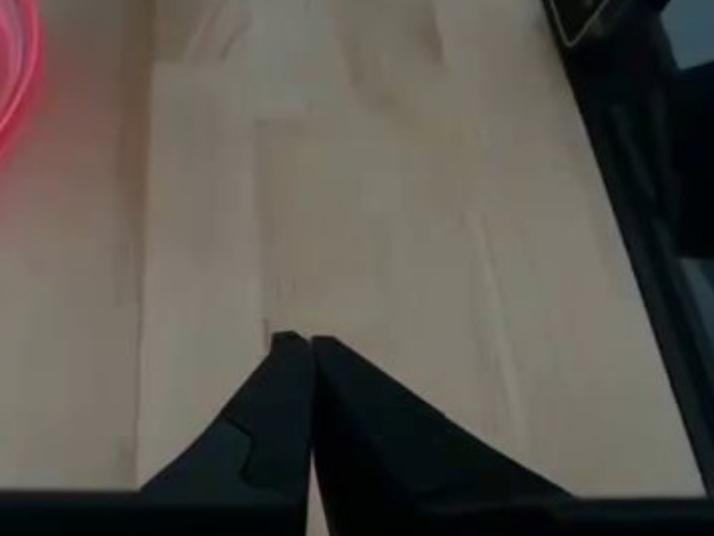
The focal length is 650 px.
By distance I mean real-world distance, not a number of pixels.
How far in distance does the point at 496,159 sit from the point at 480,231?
4.0 centimetres

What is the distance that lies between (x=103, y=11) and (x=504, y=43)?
20.3cm

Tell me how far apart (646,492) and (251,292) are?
16.3 centimetres

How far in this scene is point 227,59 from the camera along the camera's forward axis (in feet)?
1.007

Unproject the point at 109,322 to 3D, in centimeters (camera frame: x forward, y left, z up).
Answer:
(24.2, 9.6, -2.1)

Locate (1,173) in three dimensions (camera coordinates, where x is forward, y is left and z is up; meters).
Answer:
(0.259, 0.153, 0.041)

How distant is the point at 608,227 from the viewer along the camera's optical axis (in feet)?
0.993

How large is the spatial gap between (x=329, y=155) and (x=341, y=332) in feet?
0.273

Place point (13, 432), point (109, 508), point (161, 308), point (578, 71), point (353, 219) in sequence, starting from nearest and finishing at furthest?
point (109, 508) → point (13, 432) → point (161, 308) → point (353, 219) → point (578, 71)

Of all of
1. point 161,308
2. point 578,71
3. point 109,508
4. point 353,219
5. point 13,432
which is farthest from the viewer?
point 578,71

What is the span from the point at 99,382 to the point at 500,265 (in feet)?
0.556

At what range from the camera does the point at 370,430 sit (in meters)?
0.072

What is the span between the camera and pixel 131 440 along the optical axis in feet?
0.739

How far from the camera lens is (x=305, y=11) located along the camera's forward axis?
1.079ft

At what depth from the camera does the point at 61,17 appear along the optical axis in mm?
301

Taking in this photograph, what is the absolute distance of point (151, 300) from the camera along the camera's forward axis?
9.81 inches

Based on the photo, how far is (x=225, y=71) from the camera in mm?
304

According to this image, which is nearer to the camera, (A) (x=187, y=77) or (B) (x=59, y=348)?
(B) (x=59, y=348)

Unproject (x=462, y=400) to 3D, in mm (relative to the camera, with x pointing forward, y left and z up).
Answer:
(257, -39, -50)

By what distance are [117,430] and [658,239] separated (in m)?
0.240

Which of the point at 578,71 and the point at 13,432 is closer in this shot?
the point at 13,432

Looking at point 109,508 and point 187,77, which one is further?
point 187,77

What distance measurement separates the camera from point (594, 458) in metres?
0.256
